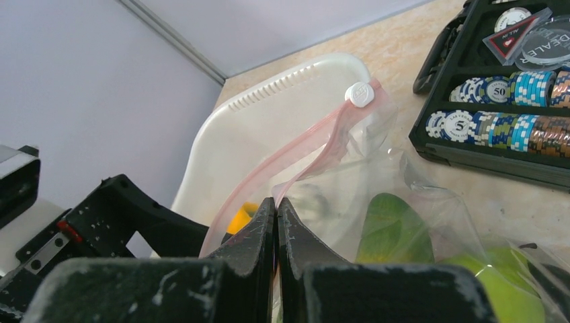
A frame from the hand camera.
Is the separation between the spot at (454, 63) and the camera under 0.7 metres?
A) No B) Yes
B
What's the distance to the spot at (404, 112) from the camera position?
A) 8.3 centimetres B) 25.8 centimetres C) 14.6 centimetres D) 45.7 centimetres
D
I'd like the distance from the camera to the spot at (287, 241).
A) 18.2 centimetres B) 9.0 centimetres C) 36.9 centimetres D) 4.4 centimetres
B
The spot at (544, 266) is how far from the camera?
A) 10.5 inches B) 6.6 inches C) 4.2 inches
A
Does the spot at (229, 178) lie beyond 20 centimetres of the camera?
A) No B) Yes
B
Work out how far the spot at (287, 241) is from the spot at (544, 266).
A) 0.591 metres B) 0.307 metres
B
